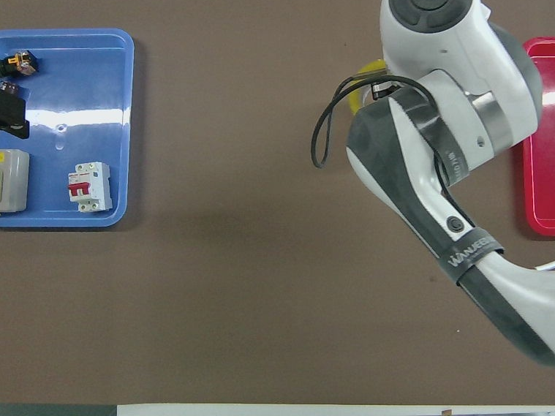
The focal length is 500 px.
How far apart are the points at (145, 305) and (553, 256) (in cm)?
68.5
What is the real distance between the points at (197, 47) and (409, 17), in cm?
57.4
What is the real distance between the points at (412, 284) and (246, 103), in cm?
41.8
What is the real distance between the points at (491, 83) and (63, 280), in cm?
76.6
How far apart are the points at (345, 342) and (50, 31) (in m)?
0.733
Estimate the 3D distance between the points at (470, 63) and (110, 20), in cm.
71.7
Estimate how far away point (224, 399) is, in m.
0.813
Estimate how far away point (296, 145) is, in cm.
85.7
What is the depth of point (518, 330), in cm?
35.9
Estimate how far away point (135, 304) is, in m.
0.823
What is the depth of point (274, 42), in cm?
88.1
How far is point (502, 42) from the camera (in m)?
0.427
